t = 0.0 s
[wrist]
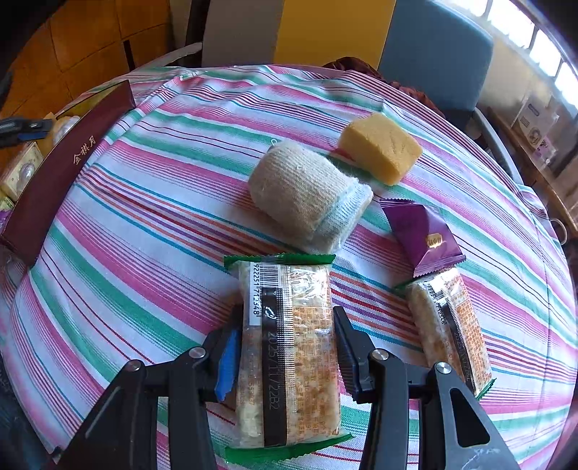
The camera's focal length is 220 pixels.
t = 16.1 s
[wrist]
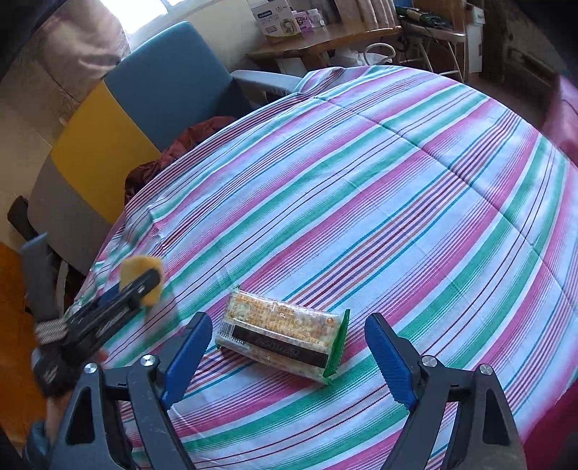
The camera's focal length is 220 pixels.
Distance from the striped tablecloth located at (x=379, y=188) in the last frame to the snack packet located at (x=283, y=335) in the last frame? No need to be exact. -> approximately 16 centimetres
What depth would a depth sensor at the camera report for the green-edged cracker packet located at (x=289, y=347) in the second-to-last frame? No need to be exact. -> approximately 9 centimetres
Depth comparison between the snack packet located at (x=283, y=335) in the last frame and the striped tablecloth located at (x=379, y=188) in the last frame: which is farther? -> the striped tablecloth
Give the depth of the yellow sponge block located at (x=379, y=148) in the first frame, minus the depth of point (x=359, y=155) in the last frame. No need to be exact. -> -7 centimetres
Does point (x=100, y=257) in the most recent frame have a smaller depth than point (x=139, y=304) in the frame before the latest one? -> no
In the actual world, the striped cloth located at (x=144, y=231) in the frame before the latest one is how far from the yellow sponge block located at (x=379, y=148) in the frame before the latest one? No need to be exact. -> approximately 19 centimetres
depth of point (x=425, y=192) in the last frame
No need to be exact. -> approximately 17 centimetres
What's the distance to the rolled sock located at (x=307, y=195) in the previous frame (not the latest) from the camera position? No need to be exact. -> approximately 11 centimetres
